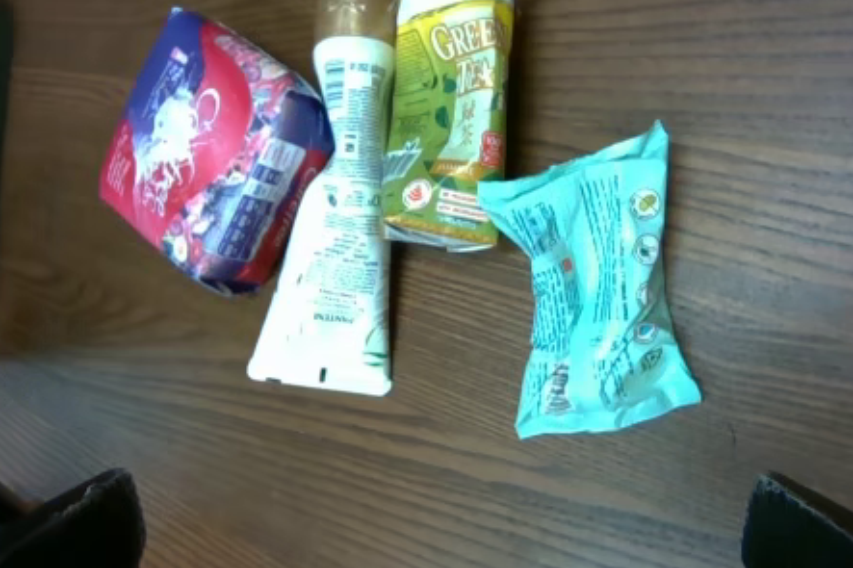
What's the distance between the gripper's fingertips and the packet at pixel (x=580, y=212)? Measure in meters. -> roughly 0.188 metres
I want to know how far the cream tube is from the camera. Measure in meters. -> roughly 0.333 metres
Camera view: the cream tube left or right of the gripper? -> left
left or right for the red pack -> left
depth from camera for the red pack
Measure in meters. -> roughly 0.341 metres
